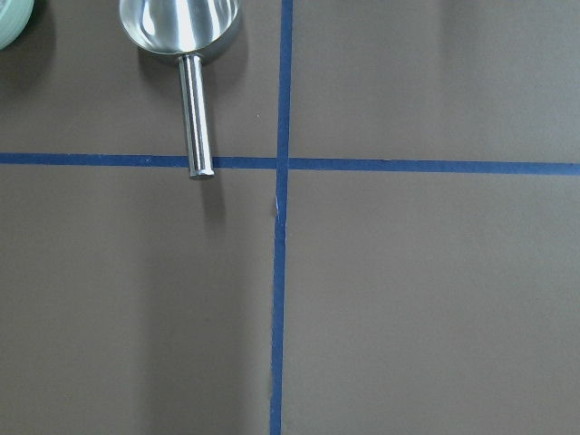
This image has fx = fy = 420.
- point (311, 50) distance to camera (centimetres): 36.5
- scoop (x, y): (191, 82)
